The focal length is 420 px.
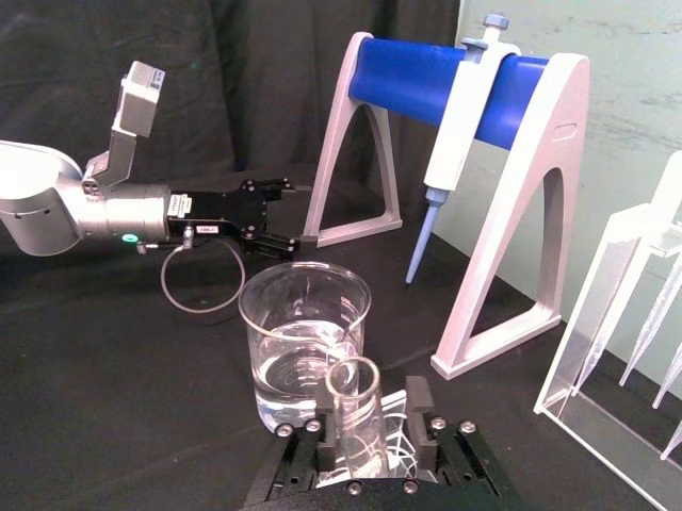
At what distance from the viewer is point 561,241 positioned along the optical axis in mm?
390

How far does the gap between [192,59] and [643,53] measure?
2.326ft

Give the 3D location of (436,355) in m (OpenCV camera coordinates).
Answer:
(0.094, 0.096, 0.408)

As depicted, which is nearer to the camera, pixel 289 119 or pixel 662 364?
pixel 662 364

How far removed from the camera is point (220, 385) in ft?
1.26

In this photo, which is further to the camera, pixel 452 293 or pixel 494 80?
pixel 452 293

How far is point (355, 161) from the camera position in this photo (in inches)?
38.68

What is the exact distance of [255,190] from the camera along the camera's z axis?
1.496 feet

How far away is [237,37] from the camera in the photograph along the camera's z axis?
759mm

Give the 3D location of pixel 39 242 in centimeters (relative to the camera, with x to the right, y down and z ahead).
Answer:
(-28.4, -1.3, 39.3)

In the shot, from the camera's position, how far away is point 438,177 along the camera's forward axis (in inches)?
14.12

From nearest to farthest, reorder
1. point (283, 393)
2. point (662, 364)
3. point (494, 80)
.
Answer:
point (283, 393) < point (494, 80) < point (662, 364)

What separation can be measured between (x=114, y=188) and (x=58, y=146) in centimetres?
44.9

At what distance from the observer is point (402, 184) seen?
1.00 meters

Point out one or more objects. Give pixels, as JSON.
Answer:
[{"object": "tube", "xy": [352, 377]}]

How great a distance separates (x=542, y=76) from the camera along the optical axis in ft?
0.98

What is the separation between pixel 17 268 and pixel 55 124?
306mm

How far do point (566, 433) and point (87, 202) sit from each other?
1.524 ft
